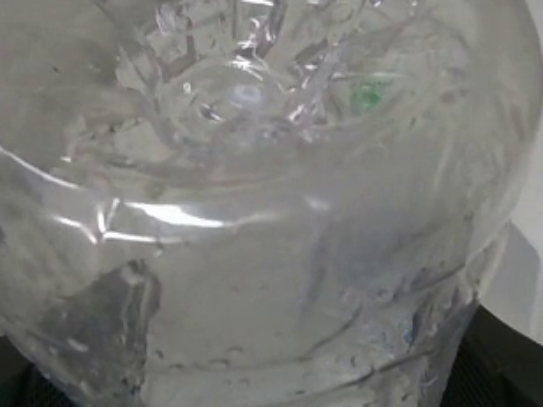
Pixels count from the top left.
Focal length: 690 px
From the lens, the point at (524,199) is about 59 cm away.
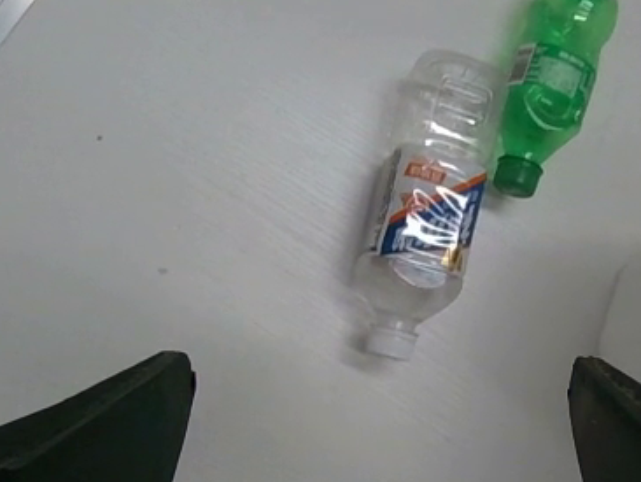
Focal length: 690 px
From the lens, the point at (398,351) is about 42 cm away.
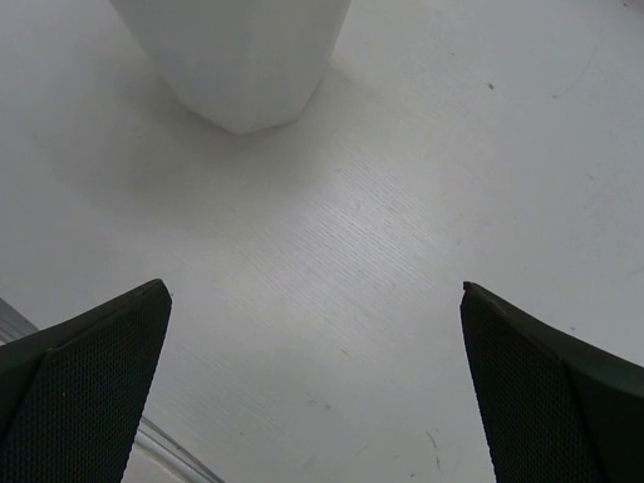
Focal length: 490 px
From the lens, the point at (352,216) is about 49 cm away.
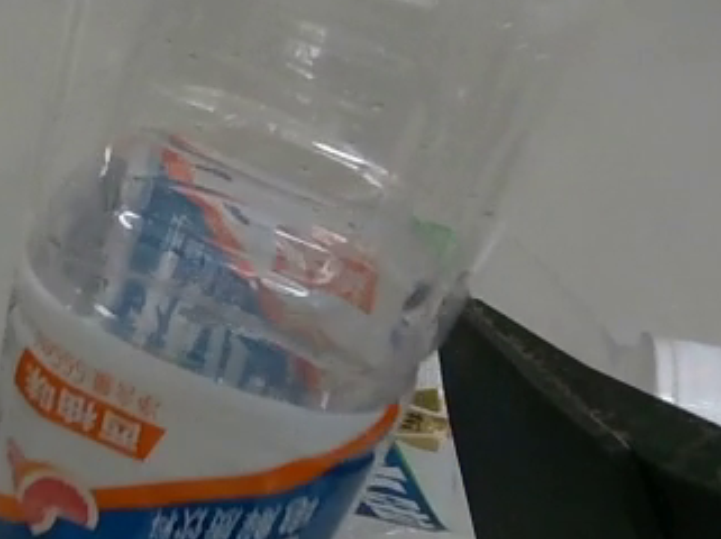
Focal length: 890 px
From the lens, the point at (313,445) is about 14 cm away.
